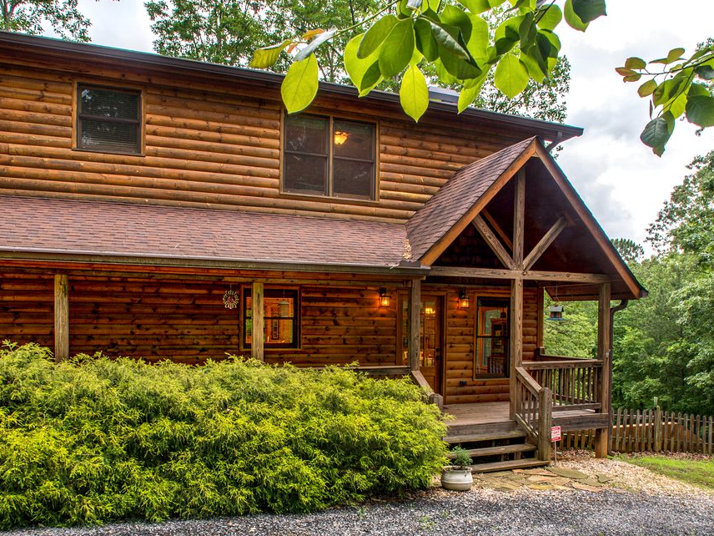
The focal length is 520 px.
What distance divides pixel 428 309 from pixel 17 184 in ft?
26.6

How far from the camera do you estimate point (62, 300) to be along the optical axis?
679 cm

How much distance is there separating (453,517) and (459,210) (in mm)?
4748

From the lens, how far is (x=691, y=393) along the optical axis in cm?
1869

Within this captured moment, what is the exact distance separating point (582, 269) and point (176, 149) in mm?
7997

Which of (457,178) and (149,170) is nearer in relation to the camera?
(149,170)

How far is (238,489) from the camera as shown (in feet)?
17.7

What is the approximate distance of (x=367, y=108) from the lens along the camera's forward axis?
35.6ft

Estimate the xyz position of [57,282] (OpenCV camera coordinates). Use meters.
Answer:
(-4.24, 0.20, 6.78)

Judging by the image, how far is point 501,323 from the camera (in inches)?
466

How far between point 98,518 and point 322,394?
299 cm

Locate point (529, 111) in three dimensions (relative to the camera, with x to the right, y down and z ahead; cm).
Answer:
(681, -628, 2281)

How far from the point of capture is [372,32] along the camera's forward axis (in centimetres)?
108

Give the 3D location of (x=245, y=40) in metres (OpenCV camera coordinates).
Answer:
(-4.42, -8.70, 20.23)

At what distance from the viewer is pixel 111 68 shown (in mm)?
8863

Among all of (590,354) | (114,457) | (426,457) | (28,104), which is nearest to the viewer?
(114,457)

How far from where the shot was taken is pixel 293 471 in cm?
567

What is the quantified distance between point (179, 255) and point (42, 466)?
3.27m

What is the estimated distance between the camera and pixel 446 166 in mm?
11748

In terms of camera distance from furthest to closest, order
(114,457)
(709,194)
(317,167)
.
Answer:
(709,194) > (317,167) > (114,457)

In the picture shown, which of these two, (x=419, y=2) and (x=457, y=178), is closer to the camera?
(x=419, y=2)

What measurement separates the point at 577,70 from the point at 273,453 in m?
22.3

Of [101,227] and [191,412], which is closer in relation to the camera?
[191,412]
